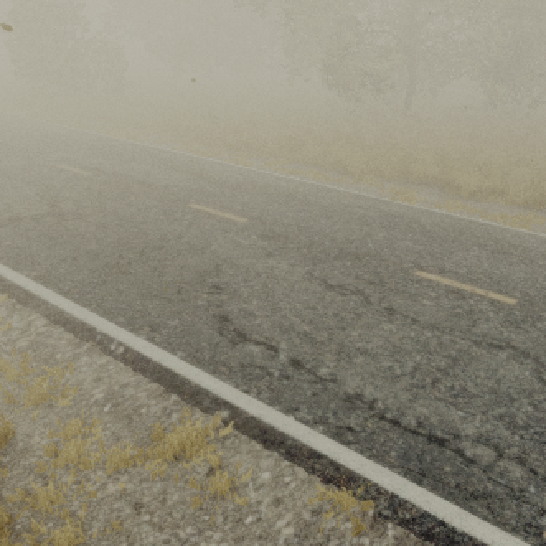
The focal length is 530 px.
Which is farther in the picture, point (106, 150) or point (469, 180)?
point (106, 150)

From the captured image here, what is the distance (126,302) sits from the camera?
7.13 m

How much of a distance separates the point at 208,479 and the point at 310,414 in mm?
1047

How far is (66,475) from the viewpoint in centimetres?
477

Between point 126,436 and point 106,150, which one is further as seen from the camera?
point 106,150

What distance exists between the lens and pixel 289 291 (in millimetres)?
7255

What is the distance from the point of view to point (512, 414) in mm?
4901

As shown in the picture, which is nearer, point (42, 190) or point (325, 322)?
point (325, 322)

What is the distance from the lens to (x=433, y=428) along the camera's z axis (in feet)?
15.8

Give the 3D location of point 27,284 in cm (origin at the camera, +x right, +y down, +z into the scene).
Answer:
(-327, 11, 770)

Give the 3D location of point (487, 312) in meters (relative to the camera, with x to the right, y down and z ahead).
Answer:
(2.79, 0.51, 6.61)

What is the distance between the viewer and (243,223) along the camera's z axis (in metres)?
9.71

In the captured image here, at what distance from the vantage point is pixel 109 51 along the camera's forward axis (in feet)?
94.8

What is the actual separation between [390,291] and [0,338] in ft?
15.7

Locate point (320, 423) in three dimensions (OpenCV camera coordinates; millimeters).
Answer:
(467, 1358, 4982)

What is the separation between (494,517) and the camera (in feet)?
13.1

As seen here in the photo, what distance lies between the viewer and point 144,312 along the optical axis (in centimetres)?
689

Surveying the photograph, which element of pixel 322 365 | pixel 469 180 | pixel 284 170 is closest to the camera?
pixel 322 365

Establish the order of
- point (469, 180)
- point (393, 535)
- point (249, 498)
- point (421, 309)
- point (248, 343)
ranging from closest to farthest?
point (393, 535) < point (249, 498) < point (248, 343) < point (421, 309) < point (469, 180)

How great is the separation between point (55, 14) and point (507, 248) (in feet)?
81.1

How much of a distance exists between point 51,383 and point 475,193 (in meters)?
10.4

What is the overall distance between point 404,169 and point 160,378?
404 inches
